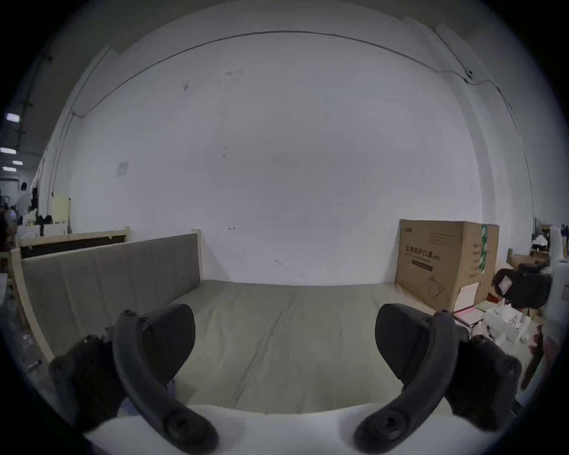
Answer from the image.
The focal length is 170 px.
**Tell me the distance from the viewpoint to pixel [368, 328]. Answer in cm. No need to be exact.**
Roughly 58 centimeters from the viewpoint.

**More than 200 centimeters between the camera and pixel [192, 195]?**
No

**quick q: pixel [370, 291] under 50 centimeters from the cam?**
No

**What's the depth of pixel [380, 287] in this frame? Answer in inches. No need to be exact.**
Pixel [380, 287] sits about 41 inches away.

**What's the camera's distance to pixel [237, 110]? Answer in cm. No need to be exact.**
Pixel [237, 110] sits about 110 centimeters away.

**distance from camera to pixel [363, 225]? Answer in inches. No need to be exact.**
Depth: 44 inches.

